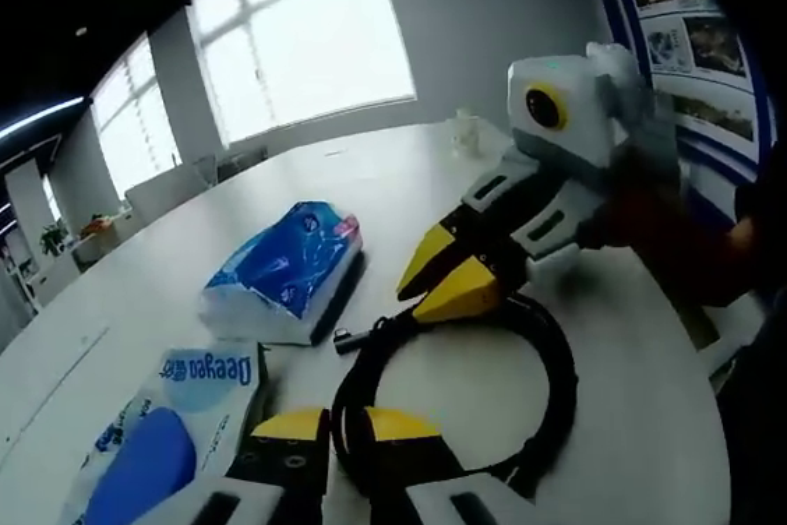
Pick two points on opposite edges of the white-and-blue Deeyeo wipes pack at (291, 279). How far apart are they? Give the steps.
Actual size ≈ 7.8 cm
Edge pixels: (237, 251), (332, 300)
Apparent size = sqrt((332 - 237)^2 + (300 - 251)^2) = 107 px
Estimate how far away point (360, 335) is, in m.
0.177
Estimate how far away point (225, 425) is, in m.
0.126
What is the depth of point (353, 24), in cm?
157.9
